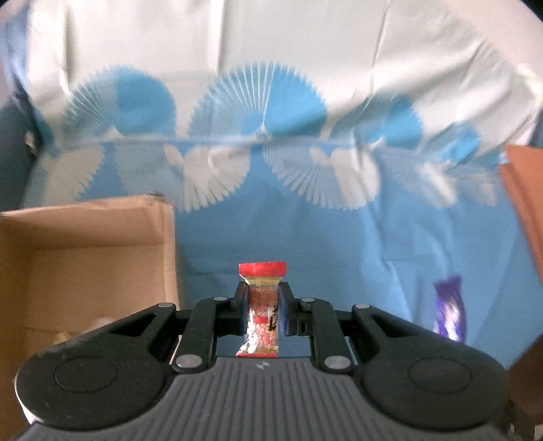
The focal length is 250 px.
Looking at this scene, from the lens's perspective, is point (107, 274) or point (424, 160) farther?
point (424, 160)

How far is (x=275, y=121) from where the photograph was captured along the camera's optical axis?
0.459 metres

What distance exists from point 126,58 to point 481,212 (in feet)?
3.149

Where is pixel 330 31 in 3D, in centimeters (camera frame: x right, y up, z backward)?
(12.0, 36.3, -35.3)

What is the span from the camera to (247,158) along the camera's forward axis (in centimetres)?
47.6

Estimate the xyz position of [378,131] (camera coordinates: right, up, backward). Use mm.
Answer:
(263, 220, -516)

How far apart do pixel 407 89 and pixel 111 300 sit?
2.285 ft

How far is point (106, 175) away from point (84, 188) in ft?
0.171

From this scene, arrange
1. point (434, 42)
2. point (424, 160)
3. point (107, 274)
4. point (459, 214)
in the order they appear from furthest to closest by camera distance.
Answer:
1. point (424, 160)
2. point (459, 214)
3. point (434, 42)
4. point (107, 274)

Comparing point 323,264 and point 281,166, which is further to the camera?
point 281,166

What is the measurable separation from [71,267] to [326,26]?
594 millimetres

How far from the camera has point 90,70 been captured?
1.035 ft

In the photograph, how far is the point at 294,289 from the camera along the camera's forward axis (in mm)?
373

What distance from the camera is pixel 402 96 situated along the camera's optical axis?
0.457m

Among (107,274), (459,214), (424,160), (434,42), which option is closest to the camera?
(107,274)

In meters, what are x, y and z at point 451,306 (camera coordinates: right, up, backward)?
(0.381, -0.163, -0.391)

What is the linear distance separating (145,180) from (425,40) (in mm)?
671

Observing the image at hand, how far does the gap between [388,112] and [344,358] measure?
578mm

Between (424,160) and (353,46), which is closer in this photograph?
(353,46)

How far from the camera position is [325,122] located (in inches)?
18.69

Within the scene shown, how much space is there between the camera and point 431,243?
457mm

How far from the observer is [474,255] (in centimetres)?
46.5

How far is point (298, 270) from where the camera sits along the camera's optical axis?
0.389 meters
